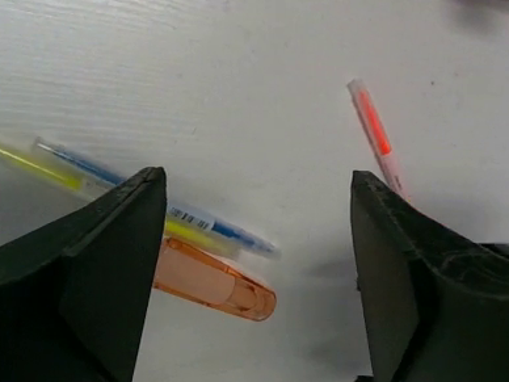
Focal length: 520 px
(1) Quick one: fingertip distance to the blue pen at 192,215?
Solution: approx. 141 mm
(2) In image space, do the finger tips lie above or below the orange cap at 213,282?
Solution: above
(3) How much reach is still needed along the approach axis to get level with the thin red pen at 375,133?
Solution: approx. 125 mm
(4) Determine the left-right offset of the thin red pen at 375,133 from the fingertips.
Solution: right by 70 mm
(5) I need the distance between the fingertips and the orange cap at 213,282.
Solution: approx. 158 mm
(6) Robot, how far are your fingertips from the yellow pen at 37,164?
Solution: approx. 142 mm
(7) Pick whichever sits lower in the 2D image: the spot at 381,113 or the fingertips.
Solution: the fingertips
